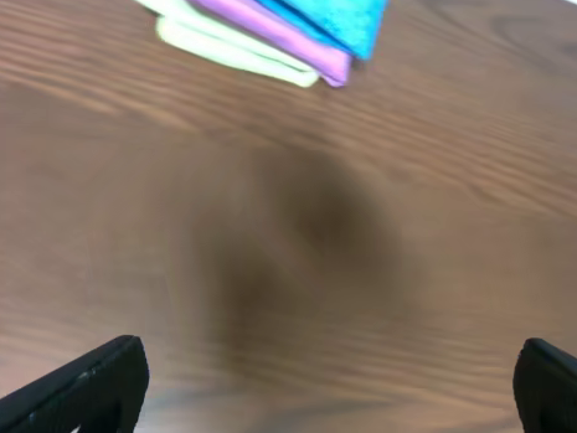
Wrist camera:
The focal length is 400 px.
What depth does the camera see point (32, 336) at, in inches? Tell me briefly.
In this image, the depth of point (32, 336) is roughly 10.0 in.
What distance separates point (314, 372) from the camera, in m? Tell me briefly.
From the lens, point (314, 372) is about 0.274 m away.
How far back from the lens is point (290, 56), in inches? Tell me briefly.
The range from the camera to point (290, 56) is 13.4 in.
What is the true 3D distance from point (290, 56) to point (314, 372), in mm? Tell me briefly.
The Euclidean distance from point (290, 56) to point (314, 372) measures 251 mm.
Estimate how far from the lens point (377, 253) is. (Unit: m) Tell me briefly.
The distance between the lens and point (377, 253) is 0.316 m.
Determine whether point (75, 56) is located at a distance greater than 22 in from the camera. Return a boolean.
false
